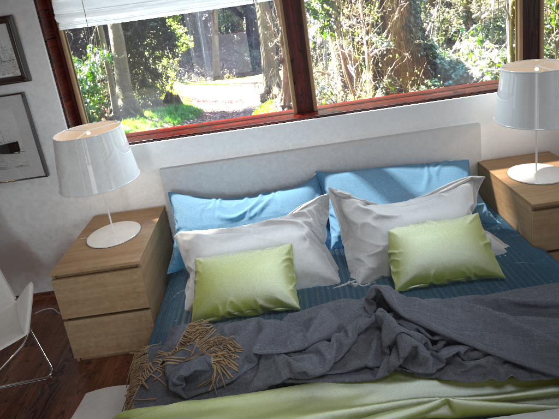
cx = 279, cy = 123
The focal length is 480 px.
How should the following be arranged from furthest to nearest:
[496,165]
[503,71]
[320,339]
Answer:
[496,165] > [503,71] > [320,339]

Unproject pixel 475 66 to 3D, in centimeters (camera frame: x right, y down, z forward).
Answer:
(117, -33, 283)

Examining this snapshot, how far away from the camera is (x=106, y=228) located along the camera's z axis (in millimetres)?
2608

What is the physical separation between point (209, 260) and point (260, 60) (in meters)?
1.18

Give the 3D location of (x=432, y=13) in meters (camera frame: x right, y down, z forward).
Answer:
(0.88, -0.63, 2.74)

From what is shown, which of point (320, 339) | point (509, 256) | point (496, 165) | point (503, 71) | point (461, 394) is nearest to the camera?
point (461, 394)

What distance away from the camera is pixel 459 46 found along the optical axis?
280 cm

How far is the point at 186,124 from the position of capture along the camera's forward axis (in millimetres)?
2868

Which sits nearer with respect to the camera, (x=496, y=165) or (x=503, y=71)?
(x=503, y=71)

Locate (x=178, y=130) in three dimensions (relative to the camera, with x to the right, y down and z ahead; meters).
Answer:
(-0.61, 0.04, 2.87)

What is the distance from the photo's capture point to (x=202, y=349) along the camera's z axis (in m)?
1.81

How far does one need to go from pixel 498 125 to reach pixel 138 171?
6.73ft

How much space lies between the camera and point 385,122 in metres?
2.76

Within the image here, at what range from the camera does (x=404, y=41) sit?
2.78 m

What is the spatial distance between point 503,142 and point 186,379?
2.14 metres

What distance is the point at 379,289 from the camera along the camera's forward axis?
5.97 feet

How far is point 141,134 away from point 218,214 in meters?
0.74

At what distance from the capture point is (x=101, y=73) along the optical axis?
109 inches

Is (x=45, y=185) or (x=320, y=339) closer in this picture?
(x=320, y=339)

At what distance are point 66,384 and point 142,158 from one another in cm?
117

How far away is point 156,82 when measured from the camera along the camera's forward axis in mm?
2794

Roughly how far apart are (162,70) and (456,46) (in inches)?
67.9
